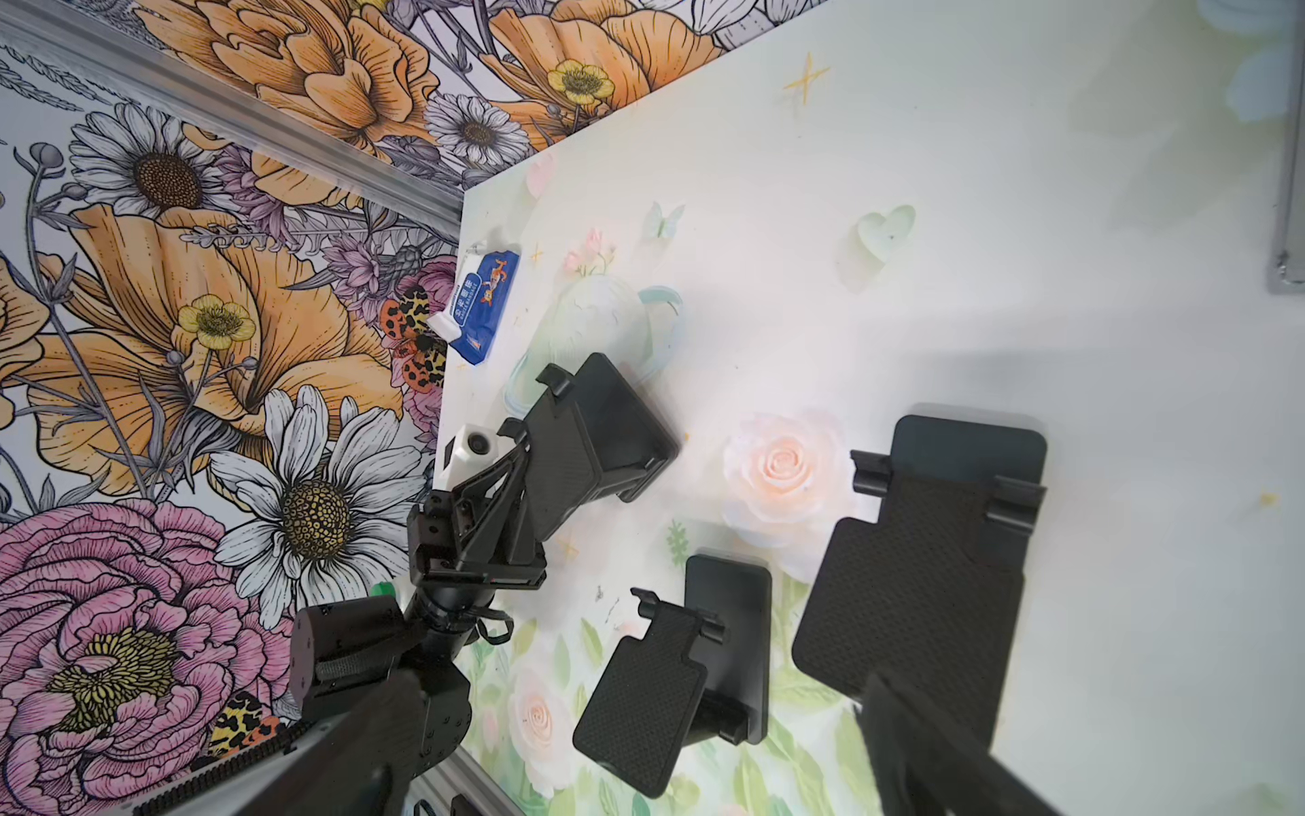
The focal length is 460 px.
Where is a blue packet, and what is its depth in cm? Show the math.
Location: (469, 318)
Edges: (452, 348), (506, 251)
Span in the image = √((506 - 452)² + (348 - 251)²) = 111 px
Real span ≈ 13.5 cm
Depth = focal length × real span / span in the image = 460 × 13.5 / 111 = 55.9 cm
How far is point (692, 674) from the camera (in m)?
0.27
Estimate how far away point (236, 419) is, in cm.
55.0
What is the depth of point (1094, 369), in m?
0.23
